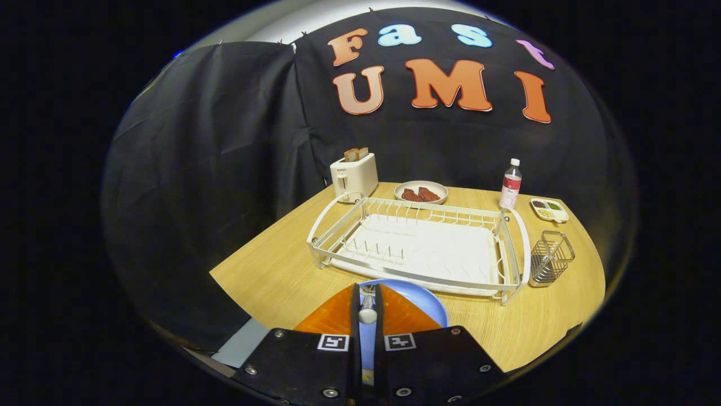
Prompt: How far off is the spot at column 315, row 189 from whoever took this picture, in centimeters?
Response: 99.1 centimeters

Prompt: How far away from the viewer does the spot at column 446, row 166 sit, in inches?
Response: 28.5 inches

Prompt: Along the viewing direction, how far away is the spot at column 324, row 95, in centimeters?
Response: 75.1 centimeters

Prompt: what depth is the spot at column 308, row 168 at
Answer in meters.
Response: 0.926 meters

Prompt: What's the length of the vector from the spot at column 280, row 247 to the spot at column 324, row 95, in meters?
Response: 0.843 meters

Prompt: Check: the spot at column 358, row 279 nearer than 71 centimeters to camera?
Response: Yes

